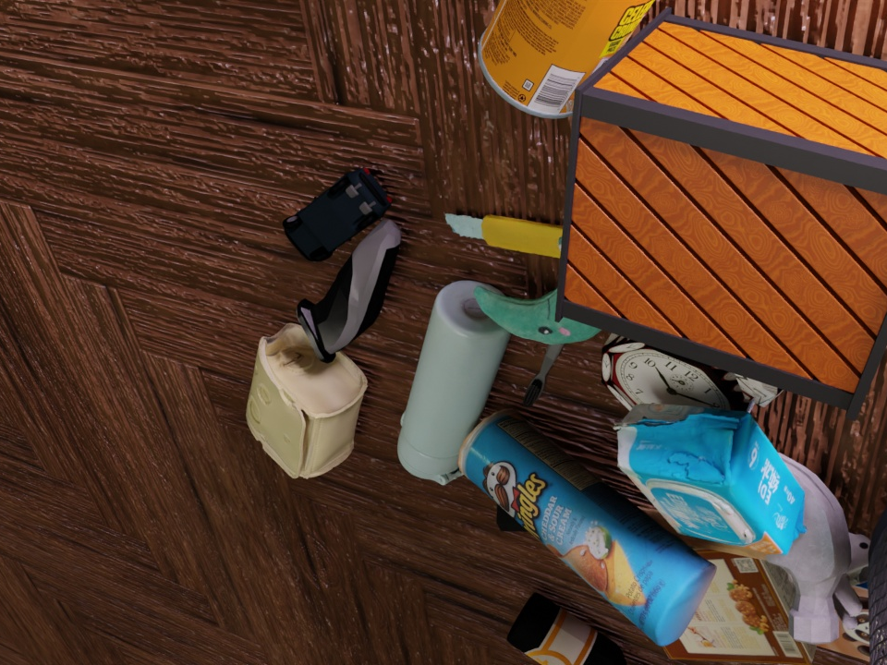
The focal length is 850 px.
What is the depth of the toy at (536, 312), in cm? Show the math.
Opposite edges: (474, 288), (599, 332)
Actual size across the view ≈ 9.8 cm
Size in the image = √((599 − 474)² + (332 − 288)²) = 133 px
Distance = focal length × actual size / size in the image = 850 × 9.8 / 133 = 62.6 cm
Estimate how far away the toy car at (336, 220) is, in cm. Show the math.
Opposite edges: (295, 247), (380, 184)
Actual size across the view ≈ 8.6 cm
Size in the image = √((380 − 295)² + (247 − 184)²) = 106 px
Distance = focal length × actual size / size in the image = 850 × 8.6 / 106 = 69.0 cm
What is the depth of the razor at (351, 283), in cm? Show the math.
Opposite edges: (400, 229), (302, 328)
Actual size across the view ≈ 11.7 cm
Size in the image = √((400 − 302)² + (328 − 229)²) = 139 px
Distance = focal length × actual size / size in the image = 850 × 11.7 / 139 = 71.5 cm
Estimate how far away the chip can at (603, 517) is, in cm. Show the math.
Opposite edges: (466, 437), (696, 612)
Actual size across the view ≈ 23.2 cm
Size in the image = √((696 − 466)² + (612 − 437)²) = 289 px
Distance = focal length × actual size / size in the image = 850 × 23.2 / 289 = 68.2 cm
